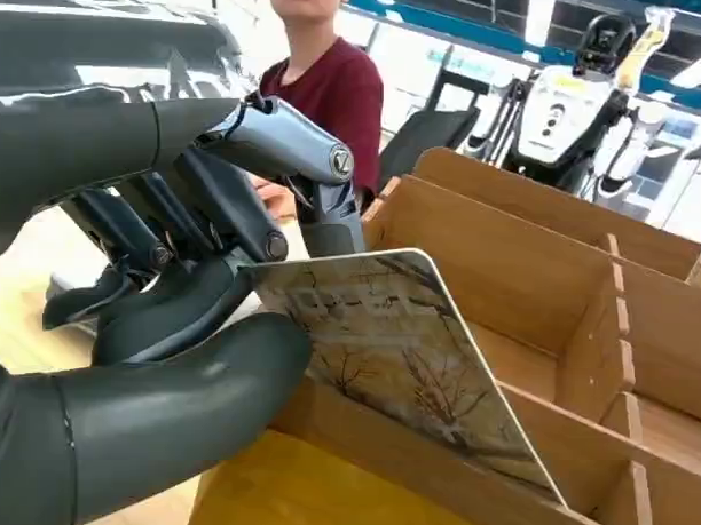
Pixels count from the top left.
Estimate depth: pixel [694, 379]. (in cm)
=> 22.3
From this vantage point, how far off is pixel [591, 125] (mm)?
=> 1891
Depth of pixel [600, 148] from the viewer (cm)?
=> 193.4
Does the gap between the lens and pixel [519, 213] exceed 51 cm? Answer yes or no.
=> No
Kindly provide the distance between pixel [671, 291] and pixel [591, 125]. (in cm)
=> 191.4
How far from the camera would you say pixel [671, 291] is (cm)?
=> 21.4
